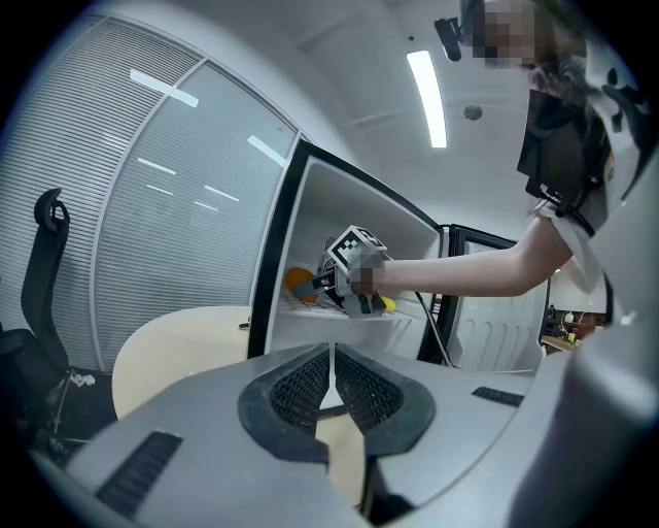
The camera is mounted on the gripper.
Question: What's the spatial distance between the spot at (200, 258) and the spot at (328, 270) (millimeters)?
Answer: 1006 mm

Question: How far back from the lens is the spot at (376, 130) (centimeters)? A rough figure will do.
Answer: 204 cm

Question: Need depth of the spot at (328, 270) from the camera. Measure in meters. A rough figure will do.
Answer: 0.30 m

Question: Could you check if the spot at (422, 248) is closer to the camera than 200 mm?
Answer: no

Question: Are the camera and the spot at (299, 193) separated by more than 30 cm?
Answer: no

